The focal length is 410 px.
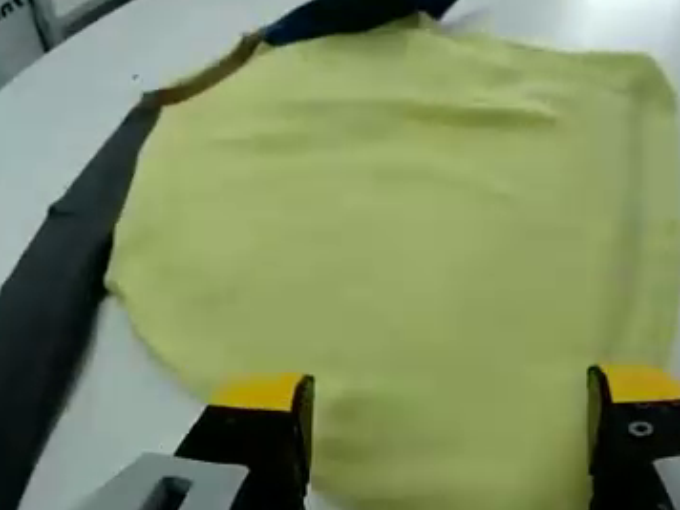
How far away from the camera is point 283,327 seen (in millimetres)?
168

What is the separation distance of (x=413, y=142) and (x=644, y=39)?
12.16 inches

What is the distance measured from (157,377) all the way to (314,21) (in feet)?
1.117

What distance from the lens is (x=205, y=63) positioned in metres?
0.369

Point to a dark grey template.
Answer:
[23,342]

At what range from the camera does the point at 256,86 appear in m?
0.303

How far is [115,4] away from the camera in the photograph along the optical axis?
1671 mm

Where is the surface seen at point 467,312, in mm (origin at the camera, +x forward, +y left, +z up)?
(155, -49, -24)

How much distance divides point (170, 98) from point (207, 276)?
8.37 inches

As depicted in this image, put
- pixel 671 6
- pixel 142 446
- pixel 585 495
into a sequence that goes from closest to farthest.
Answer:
pixel 585 495, pixel 142 446, pixel 671 6

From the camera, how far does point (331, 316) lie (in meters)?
0.167

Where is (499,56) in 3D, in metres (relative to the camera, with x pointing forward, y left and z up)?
(0.280, -0.124, 0.160)

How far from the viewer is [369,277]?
6.88 inches

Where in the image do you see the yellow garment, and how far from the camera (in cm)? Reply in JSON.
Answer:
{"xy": [415, 247], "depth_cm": 18.0}

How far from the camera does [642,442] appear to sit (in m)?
0.062

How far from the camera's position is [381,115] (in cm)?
24.8

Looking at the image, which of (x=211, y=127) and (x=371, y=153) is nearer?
(x=371, y=153)

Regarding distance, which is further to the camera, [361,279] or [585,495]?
[361,279]

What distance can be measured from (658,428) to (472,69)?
27.7 centimetres
